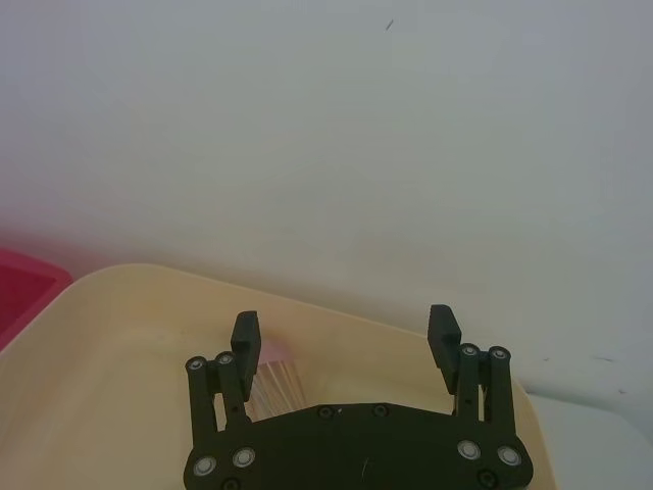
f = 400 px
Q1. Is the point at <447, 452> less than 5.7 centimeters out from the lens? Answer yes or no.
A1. no

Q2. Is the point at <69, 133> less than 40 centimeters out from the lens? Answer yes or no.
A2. yes

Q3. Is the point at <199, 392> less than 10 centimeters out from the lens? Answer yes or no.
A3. no

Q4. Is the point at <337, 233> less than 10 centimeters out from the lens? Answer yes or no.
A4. no

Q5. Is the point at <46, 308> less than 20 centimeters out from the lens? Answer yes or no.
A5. no

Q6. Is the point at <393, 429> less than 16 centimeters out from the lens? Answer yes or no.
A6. yes

